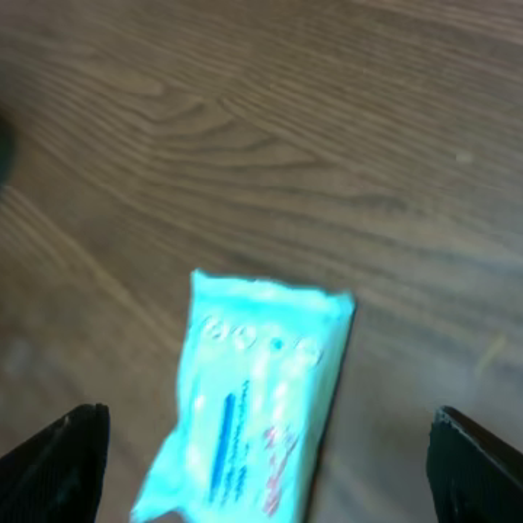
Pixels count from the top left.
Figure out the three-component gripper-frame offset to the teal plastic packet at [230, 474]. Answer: left 1.7 centimeters; down 10.7 centimeters; forward 8.2 centimeters
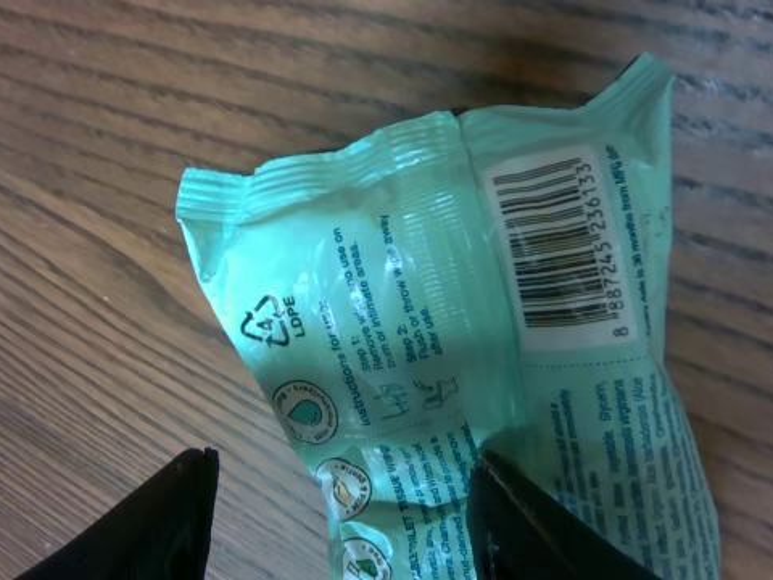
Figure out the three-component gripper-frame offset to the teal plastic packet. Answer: right 1.4 centimeters; up 4.1 centimeters; forward 0.4 centimeters
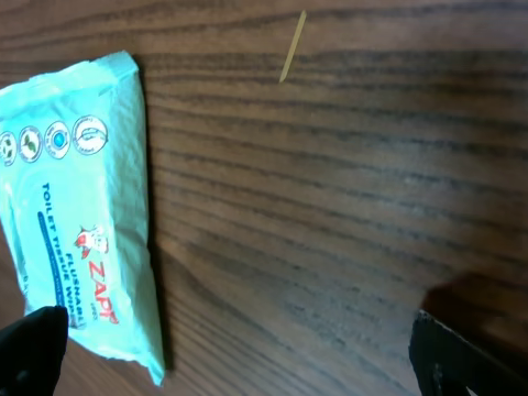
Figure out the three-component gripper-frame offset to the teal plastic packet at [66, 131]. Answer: left 6.5 centimeters; up 3.7 centimeters; forward 6.1 centimeters
